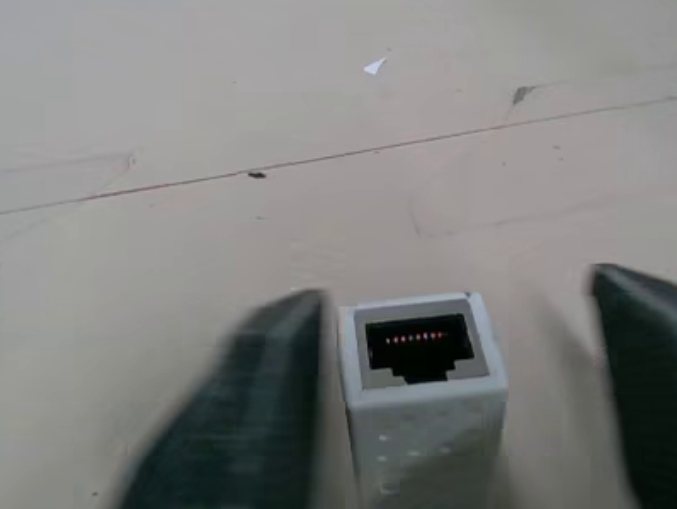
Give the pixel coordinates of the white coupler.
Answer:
(422, 411)

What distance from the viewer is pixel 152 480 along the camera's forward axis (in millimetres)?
67

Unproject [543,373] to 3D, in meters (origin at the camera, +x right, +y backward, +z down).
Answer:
(0.035, -0.112, 0.020)

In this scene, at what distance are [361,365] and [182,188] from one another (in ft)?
0.328

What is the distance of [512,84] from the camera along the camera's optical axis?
0.204 metres

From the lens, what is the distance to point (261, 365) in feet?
0.283

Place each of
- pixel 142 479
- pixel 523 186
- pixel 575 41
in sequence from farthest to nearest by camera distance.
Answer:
pixel 575 41
pixel 523 186
pixel 142 479

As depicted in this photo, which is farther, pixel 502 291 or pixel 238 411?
pixel 502 291

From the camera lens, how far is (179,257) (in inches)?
5.94

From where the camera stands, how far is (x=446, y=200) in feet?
0.527

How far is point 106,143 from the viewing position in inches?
7.63

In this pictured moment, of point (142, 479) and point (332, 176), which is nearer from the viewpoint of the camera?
point (142, 479)

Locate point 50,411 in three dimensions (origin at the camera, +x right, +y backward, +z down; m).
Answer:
(-0.049, -0.119, 0.027)

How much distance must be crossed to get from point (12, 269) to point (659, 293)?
13.2 centimetres

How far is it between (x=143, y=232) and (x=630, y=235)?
0.110m

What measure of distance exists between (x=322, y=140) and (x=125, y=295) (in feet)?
0.234

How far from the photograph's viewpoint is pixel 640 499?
0.280ft

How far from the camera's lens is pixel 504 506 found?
95 millimetres
